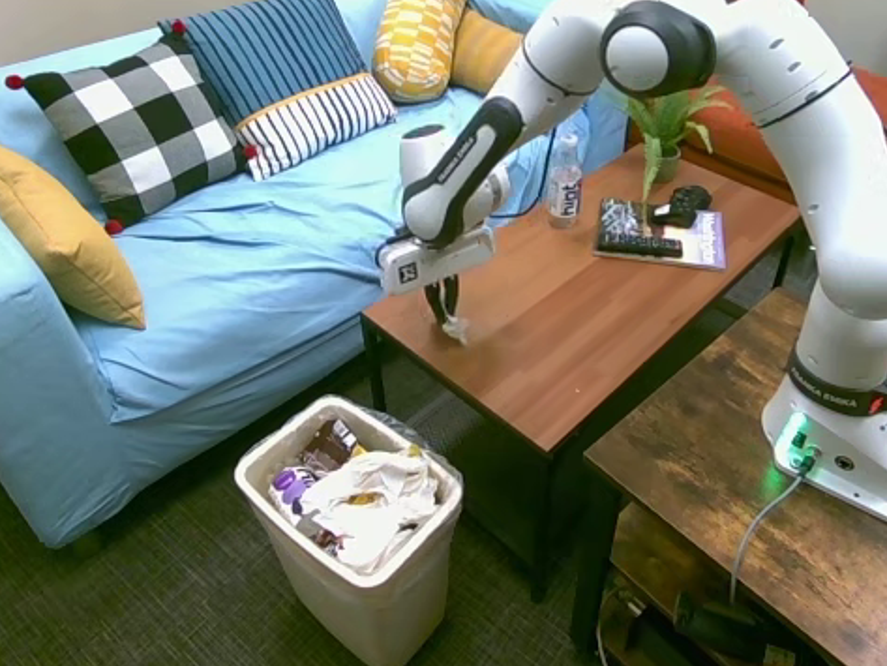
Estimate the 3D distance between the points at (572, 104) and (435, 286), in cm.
43.4
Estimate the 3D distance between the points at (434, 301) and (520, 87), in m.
0.45
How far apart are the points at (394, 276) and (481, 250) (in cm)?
15.8
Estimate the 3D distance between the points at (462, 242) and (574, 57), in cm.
43.8
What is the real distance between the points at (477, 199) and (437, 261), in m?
0.20
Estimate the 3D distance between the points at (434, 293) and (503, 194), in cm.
23.6
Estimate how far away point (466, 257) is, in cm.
123.2
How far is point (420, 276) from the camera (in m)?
1.19
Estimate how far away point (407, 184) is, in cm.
112.7
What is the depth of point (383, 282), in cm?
118.1
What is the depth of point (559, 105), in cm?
92.7
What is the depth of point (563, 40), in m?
0.87
